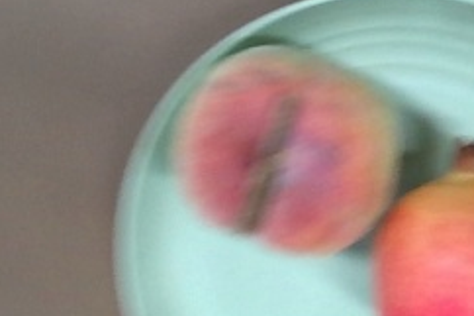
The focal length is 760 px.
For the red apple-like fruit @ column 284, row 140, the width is 7.5 centimeters.
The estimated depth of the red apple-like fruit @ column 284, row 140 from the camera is 24.3 centimeters.
